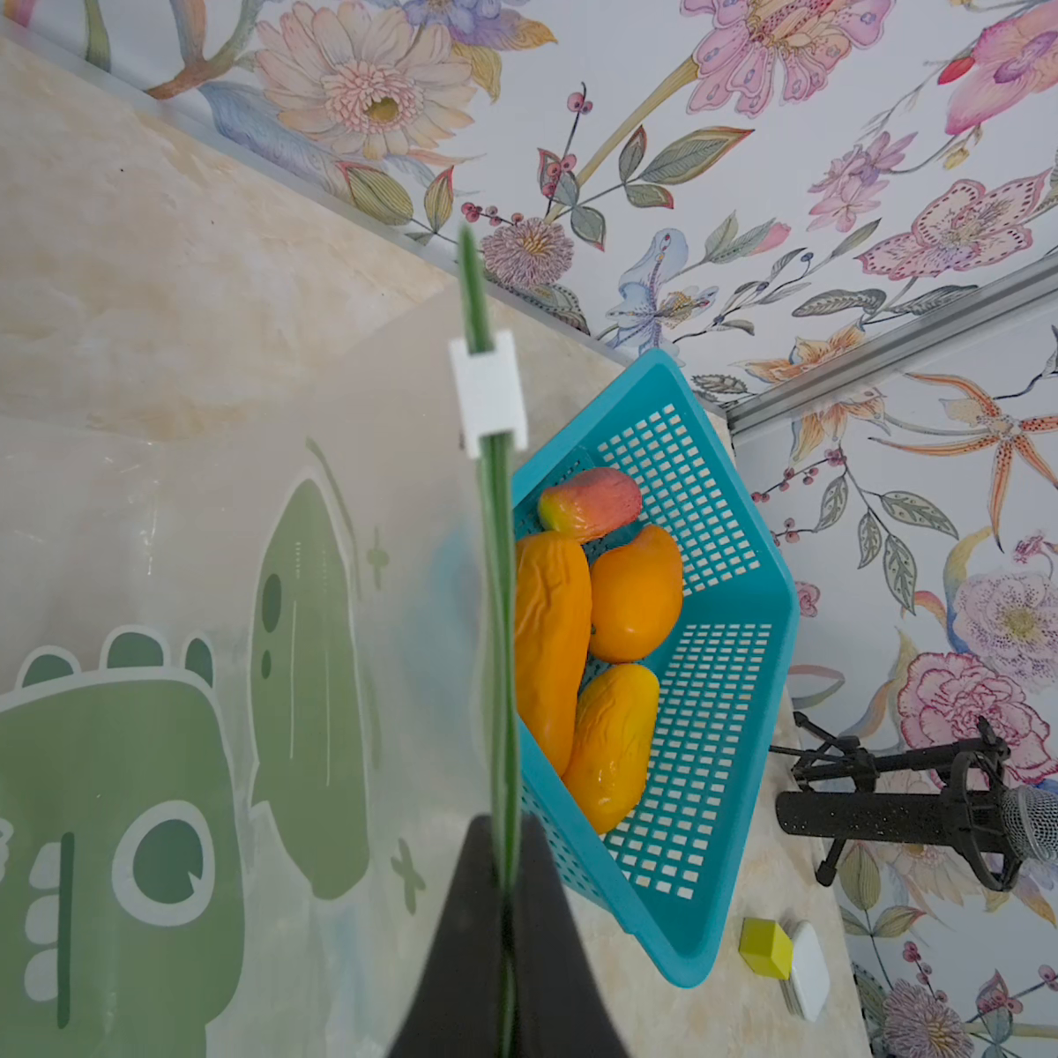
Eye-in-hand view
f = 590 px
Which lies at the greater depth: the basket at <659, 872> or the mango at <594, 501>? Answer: The mango
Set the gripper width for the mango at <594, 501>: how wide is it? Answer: Approximately 5.0 cm
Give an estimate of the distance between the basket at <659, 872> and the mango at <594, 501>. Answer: Approximately 24.3 cm
